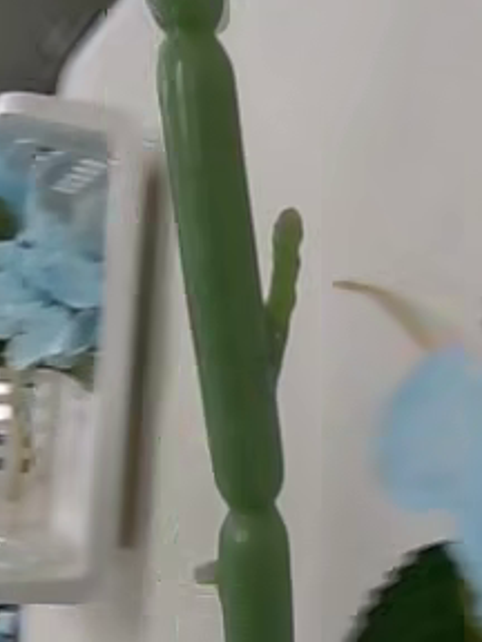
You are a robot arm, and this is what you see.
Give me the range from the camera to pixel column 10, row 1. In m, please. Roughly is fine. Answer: 1.83
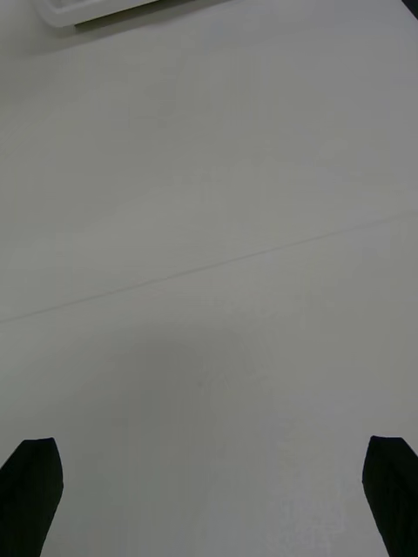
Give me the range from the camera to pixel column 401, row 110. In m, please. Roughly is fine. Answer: 0.41
